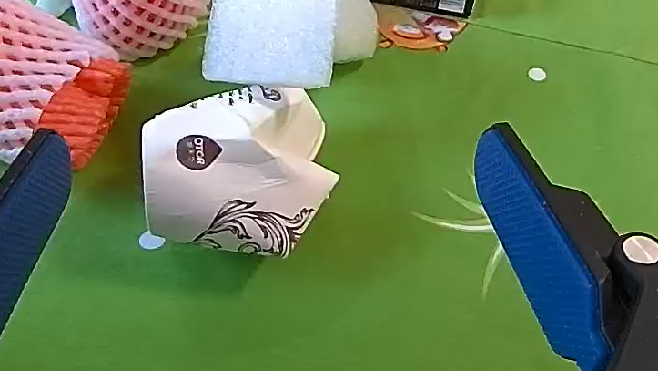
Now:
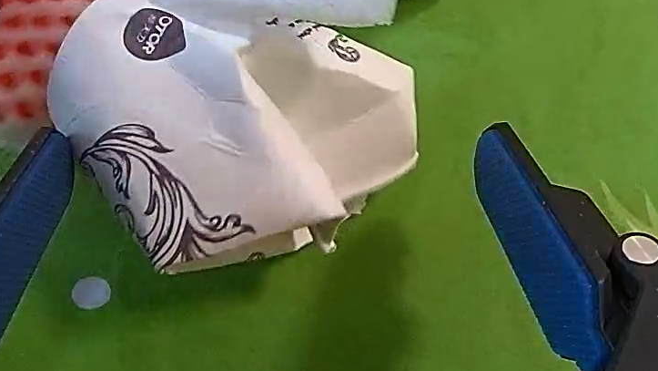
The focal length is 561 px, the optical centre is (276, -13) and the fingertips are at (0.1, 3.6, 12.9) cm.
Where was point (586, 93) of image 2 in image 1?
[462, 123]
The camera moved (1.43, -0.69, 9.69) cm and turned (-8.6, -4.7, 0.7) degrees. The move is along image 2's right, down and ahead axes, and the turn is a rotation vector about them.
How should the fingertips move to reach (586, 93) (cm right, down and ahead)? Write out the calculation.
In image 1: (462, 123)
Lens distortion: too large to triangulate
Depth by eye ≈ 14.7 cm
Right of the camera ≈ 9.3 cm
Down from the camera ≈ 3.2 cm
Offset = (right, down, depth) − fingertips = (9.3, 3.2, 14.7) − (0.1, 3.6, 12.9) = (9.2, -0.4, 1.8) cm
Between the fingers? no
